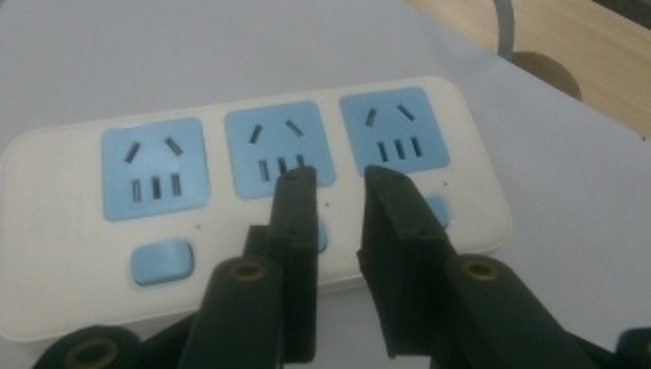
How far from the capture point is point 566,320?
16.9cm

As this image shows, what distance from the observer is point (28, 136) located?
14.0 cm

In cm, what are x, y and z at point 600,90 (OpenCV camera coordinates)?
(15.0, -5.2, 24.4)

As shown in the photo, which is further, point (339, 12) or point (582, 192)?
point (339, 12)

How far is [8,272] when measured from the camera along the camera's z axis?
4.84 inches

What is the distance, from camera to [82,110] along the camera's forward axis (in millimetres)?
178

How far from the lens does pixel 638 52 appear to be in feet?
0.850

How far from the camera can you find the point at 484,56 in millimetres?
215

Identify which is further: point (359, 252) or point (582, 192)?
point (582, 192)

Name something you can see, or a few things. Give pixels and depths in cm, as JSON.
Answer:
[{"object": "strip", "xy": [214, 204], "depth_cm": 13.8}]

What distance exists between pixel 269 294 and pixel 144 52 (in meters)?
0.166

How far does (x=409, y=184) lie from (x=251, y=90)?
11.8cm

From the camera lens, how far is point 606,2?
1247 millimetres

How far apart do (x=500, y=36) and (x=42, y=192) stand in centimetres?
20.7

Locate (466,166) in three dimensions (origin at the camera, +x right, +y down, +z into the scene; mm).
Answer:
(49, -6, 155)

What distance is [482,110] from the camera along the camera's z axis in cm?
20.2

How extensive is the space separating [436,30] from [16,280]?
0.204 meters

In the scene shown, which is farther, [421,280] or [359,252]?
[359,252]
